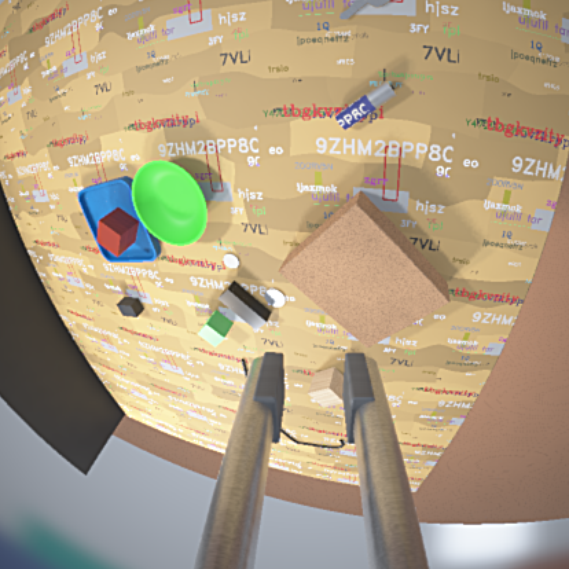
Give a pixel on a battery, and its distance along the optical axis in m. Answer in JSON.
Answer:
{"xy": [366, 105], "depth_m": 0.217}

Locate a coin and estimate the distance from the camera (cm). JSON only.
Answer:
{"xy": [231, 260], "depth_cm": 36.7}

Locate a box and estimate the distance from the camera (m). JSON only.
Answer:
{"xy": [366, 272], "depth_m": 0.287}

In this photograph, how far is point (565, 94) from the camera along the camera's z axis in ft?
0.529

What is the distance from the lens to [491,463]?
6.719 ft

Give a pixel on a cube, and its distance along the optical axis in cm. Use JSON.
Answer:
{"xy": [216, 329], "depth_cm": 41.3}

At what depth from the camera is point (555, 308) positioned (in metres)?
1.145

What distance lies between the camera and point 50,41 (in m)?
0.259

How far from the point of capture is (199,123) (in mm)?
281

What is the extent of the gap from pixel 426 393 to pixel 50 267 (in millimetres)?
673

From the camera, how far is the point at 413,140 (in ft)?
0.767

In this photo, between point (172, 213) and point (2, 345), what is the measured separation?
0.520m

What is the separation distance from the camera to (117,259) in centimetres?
42.5

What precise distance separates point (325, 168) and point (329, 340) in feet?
0.688

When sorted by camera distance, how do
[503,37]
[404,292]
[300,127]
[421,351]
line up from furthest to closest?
[421,351]
[404,292]
[300,127]
[503,37]

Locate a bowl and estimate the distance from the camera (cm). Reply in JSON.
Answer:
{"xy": [169, 202], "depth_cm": 34.3}

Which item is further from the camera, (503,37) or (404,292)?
(404,292)

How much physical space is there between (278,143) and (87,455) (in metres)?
0.928

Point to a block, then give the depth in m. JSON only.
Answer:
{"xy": [245, 305], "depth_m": 0.380}

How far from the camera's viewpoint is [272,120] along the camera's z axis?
0.853 feet

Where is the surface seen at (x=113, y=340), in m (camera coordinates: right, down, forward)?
(-0.337, 0.112, 0.594)

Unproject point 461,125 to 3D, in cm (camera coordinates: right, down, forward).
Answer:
(13.6, -12.2, 21.3)

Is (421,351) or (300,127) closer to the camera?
(300,127)
